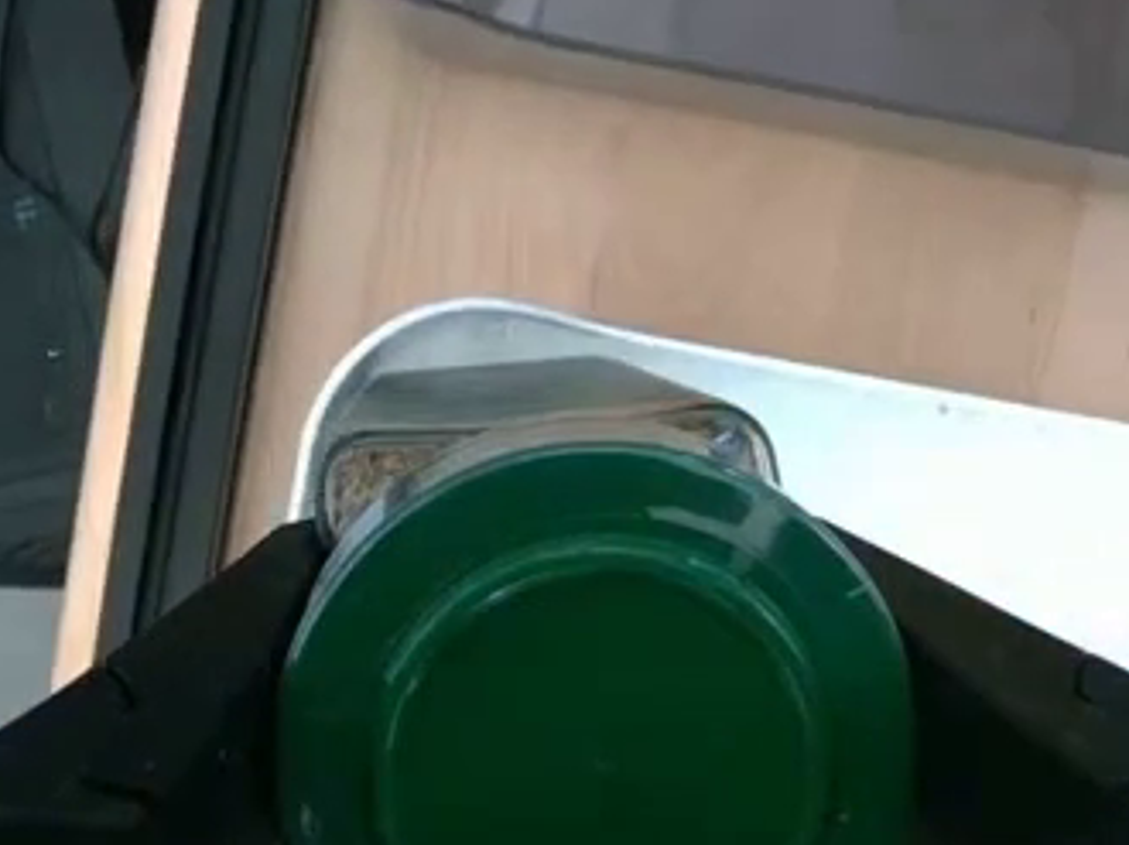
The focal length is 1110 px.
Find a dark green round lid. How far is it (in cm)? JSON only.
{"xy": [590, 730], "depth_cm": 7.3}
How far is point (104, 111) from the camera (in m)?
0.564
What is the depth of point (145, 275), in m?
0.214
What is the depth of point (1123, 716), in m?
0.065
